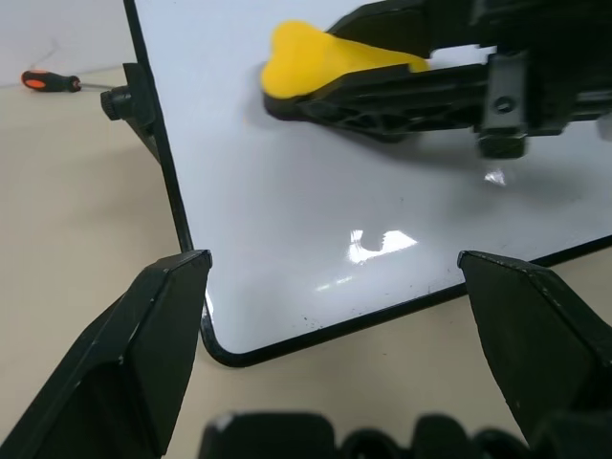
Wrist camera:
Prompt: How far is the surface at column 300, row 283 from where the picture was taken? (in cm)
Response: 15.1

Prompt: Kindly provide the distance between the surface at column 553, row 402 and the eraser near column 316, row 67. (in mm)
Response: 139

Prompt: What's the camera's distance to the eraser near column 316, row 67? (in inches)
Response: 6.1

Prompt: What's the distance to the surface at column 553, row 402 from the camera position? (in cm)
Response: 6.8

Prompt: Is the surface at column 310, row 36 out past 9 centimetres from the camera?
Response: Yes

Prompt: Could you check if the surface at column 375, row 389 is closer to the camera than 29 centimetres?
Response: Yes

